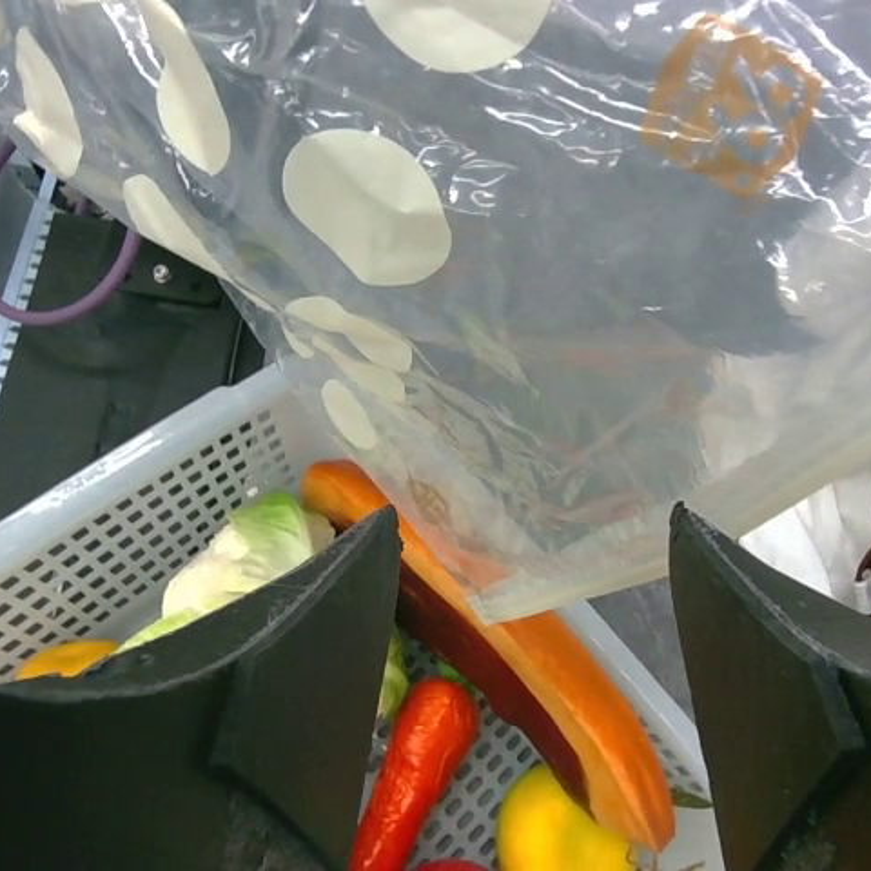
(1) Is the gripper more to the left than the red chili located at x=434, y=726 is? Return JSON.
Solution: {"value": false}
(2) Advance the TCP 69 mm along its approach direction: would it remain short of the red chili located at x=434, y=726? Return JSON.
Solution: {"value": false}
(3) Tell me the distance from the camera to the yellow pepper located at x=548, y=833. I need it in mm. Return JSON.
Solution: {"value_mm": 348}
(4) Which direction and how far sideways to align the fingertips with the yellow pepper located at x=548, y=833 (mm)? Return JSON. Positive means right.
Solution: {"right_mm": 5}
